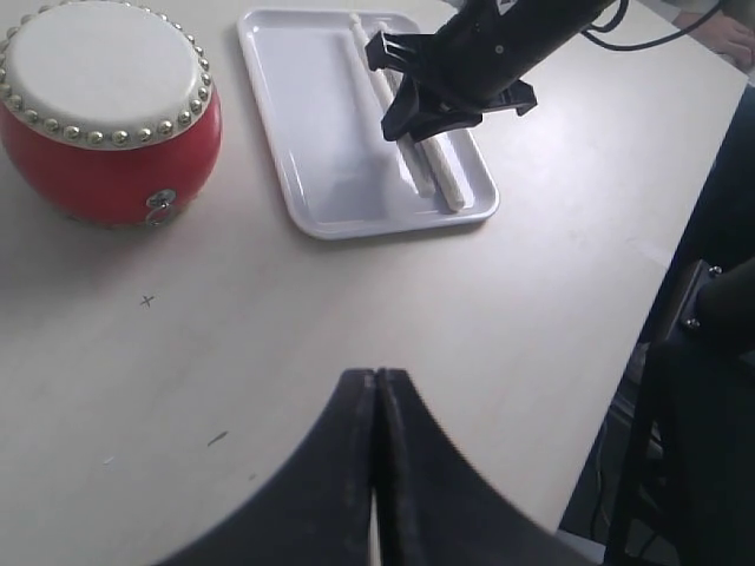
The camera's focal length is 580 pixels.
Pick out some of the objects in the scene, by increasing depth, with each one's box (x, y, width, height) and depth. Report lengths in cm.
red drum: [0, 0, 222, 226], 33.8 cm
white drumstick: [379, 21, 87, 190], 51.4 cm
white drumstick: [350, 14, 85, 183], 51.8 cm
white tray: [238, 9, 261, 230], 52.8 cm

